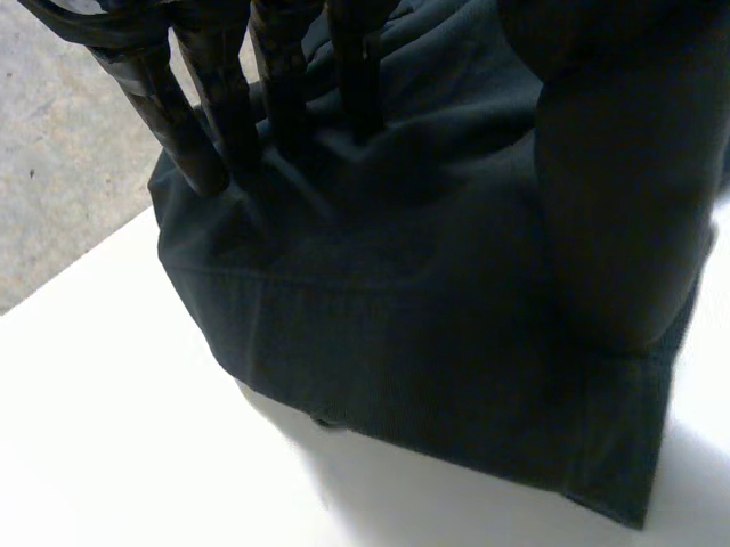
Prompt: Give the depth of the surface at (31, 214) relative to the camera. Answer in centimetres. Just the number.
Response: 49.0

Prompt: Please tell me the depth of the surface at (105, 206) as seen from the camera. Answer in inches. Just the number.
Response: 20.7

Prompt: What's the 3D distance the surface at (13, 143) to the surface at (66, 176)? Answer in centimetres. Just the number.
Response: 5.4

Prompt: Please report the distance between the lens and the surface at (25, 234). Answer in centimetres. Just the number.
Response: 49.2

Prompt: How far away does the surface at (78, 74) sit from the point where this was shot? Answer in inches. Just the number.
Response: 18.8

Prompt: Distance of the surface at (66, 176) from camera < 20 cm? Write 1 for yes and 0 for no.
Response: 0

